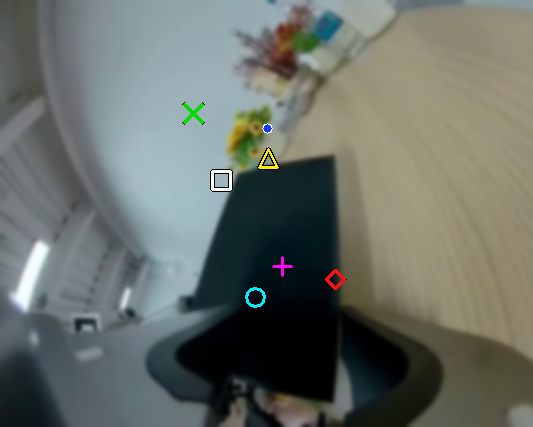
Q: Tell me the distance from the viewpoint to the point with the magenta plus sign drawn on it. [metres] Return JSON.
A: {"estimate_m": 0.101}
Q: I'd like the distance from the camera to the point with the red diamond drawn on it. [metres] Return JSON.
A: {"estimate_m": 0.086}
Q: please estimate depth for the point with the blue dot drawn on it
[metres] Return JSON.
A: {"estimate_m": 0.489}
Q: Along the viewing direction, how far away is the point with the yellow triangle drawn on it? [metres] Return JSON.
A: {"estimate_m": 0.505}
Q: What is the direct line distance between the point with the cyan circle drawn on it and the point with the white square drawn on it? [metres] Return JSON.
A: {"estimate_m": 1.343}
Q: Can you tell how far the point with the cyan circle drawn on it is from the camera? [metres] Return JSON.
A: {"estimate_m": 0.098}
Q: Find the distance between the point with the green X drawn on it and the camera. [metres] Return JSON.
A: {"estimate_m": 0.960}
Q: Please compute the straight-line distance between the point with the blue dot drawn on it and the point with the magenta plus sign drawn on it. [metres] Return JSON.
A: {"estimate_m": 0.482}
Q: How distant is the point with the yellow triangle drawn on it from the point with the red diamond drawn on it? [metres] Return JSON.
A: {"estimate_m": 0.467}
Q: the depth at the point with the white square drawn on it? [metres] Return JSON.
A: {"estimate_m": 1.358}
